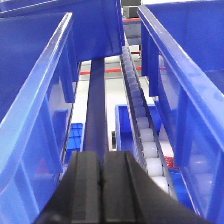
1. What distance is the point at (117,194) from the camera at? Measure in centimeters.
about 8.3 cm
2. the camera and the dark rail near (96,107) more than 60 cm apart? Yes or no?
no
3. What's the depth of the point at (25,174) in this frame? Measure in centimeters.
about 19.2 cm
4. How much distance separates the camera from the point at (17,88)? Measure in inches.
about 22.8 in
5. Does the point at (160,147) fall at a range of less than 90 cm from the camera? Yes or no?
yes
